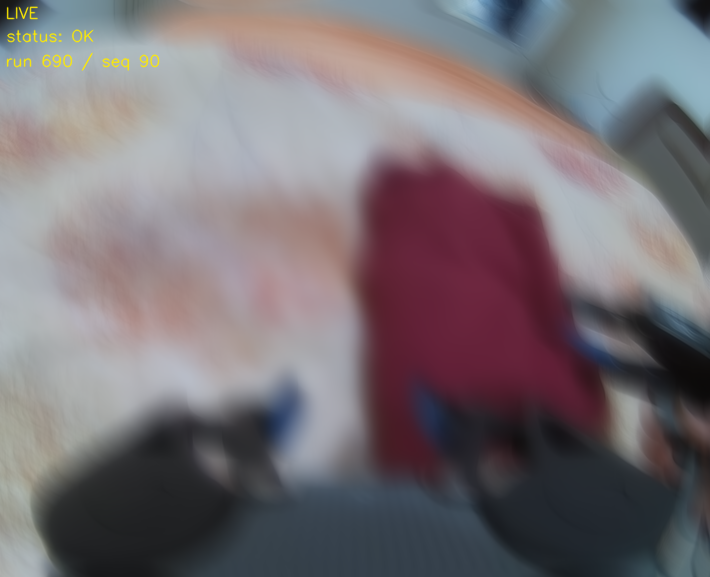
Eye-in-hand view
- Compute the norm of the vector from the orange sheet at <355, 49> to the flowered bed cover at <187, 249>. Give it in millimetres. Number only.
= 851
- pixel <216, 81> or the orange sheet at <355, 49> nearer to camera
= pixel <216, 81>
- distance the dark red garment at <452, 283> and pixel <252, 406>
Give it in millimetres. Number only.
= 186
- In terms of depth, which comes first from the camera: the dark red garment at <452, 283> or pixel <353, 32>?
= dark red garment at <452, 283>
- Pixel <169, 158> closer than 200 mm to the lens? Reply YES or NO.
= NO
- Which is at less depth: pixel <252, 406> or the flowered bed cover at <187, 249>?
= pixel <252, 406>
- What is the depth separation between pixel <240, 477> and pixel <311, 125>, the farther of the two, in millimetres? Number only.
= 243
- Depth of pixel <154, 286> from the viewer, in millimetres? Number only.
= 214
